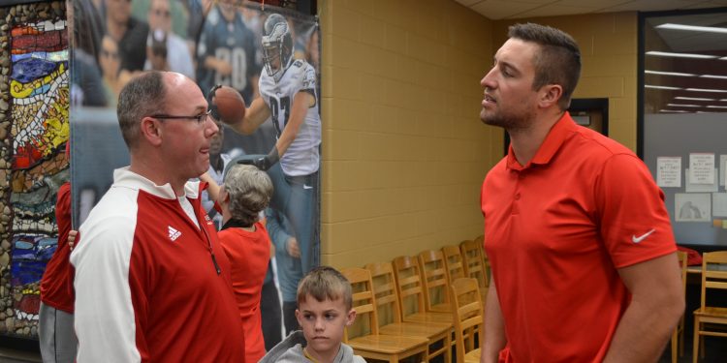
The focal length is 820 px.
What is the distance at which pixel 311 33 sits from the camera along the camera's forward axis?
4.97 m

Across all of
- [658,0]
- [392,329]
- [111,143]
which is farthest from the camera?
[658,0]

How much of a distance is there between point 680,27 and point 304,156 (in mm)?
4492

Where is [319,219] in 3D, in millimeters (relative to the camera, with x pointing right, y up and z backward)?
(-273, -234, -5090)

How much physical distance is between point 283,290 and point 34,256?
2350mm

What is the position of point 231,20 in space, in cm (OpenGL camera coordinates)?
(-67, 81, -416)

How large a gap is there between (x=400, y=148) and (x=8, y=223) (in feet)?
9.67

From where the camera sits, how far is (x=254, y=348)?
10.3ft

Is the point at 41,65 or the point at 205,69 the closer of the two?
the point at 205,69

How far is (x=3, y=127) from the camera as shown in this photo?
597cm

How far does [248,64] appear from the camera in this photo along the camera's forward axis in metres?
4.32

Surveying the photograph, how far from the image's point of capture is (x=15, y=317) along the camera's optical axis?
601 cm

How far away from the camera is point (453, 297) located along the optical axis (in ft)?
14.9

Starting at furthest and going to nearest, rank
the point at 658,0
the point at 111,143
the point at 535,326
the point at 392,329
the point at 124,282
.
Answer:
1. the point at 658,0
2. the point at 392,329
3. the point at 111,143
4. the point at 535,326
5. the point at 124,282

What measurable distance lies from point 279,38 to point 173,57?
3.25ft

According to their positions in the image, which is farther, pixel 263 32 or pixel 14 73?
pixel 14 73

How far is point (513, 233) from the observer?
6.33 ft

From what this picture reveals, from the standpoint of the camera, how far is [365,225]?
5734mm

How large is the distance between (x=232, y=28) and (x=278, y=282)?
1402 millimetres

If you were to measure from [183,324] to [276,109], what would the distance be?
2.93m

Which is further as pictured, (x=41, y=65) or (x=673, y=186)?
(x=673, y=186)

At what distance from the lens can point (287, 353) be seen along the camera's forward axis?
105 inches

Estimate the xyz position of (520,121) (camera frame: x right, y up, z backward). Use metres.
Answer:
(0.37, 0.14, -1.96)
